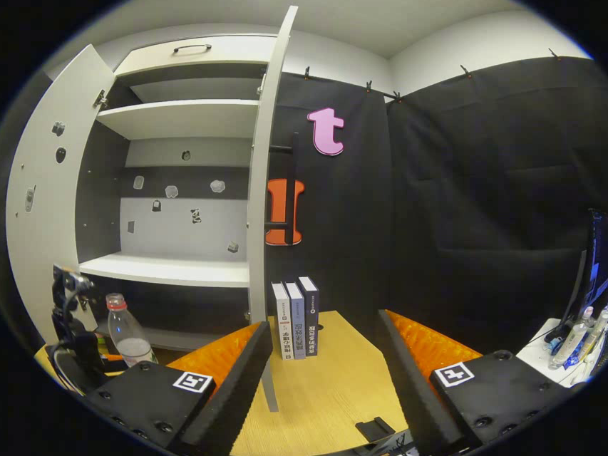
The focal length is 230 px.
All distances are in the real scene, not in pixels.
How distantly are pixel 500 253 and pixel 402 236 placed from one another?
19.05 inches

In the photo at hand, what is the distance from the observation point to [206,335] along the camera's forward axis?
1.672ft

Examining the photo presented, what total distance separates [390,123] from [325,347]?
1.235 m

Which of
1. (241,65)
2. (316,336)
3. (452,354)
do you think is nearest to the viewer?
(452,354)

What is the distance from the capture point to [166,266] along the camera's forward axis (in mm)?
492

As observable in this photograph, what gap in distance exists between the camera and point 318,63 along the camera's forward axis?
131.1 cm

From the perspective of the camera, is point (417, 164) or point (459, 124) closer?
point (459, 124)

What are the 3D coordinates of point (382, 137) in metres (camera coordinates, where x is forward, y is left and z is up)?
(1.021, -0.395, 0.526)

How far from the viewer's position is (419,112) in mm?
916

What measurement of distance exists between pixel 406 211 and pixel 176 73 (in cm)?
109.7

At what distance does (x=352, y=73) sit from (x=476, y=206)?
4.957ft

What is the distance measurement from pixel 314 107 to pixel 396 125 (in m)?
0.463

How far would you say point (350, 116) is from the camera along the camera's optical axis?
38.63 inches

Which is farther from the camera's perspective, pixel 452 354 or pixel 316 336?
pixel 316 336

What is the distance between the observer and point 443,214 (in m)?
0.845

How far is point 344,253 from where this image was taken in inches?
38.32

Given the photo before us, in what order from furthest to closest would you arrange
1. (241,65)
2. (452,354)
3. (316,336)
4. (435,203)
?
(435,203) > (316,336) > (241,65) > (452,354)

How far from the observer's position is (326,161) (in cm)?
94.5

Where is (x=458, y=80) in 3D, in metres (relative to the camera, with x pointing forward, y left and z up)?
(0.662, -0.724, 0.803)

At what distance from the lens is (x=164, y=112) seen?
15.98 inches

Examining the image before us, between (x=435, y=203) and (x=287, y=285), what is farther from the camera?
(x=435, y=203)

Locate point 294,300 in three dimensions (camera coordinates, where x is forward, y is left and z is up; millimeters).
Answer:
(544, 27, -206)

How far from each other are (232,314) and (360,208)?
0.722 m
